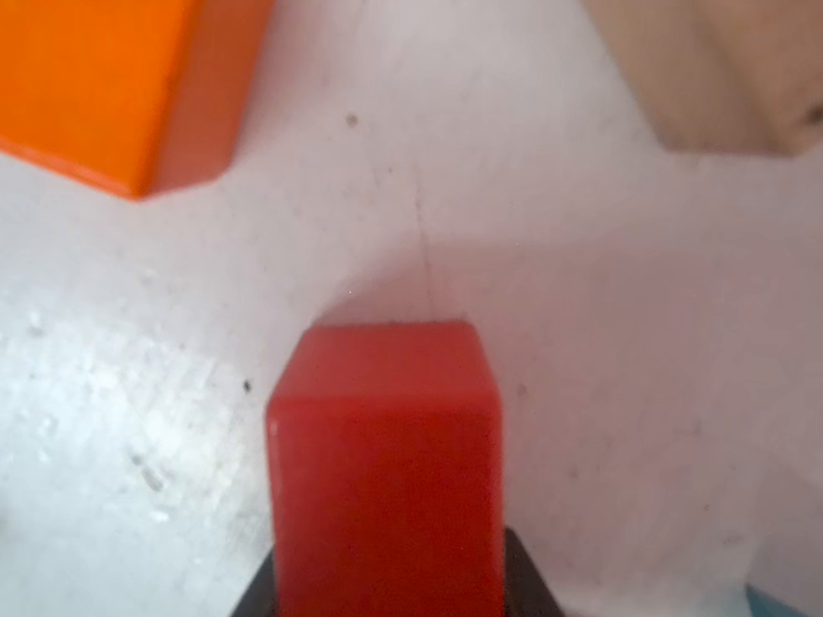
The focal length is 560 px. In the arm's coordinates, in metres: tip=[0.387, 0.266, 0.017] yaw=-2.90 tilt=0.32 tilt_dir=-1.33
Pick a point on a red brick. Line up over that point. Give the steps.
Red brick: at (384, 478)
Where the gripper would land: (409, 563)
Error right in the image ≈ -0.003 m
Error up in the image ≈ 0.030 m
Image right, in the arm's axes = (cos(yaw), sin(yaw)) = (cos(-2.90), sin(-2.90)) = (-0.971, -0.239)
Image up, in the arm's axes = (-sin(yaw), cos(yaw)) = (0.239, -0.971)
Move = error right × image right + error up × image up = -0.003 × (-0.971, -0.239) + 0.030 × (0.239, -0.971) = (0.010, -0.028) m
Goal = tip + move = (0.387, 0.266) + (0.010, -0.028) = (0.397, 0.238) m
Distance to move = √(0.010² + (-0.028)²) = 0.030 m
Lined up before the move (within 0.02 m)? 0.030 ≥ 0.02, so no
